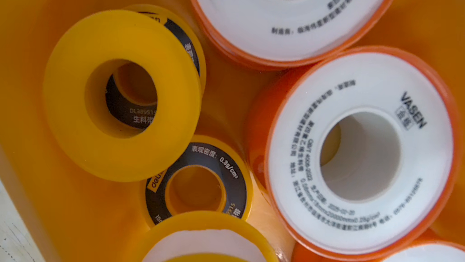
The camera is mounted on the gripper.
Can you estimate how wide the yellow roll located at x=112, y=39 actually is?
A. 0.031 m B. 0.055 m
B.
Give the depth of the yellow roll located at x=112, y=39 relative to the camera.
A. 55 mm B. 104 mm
B.
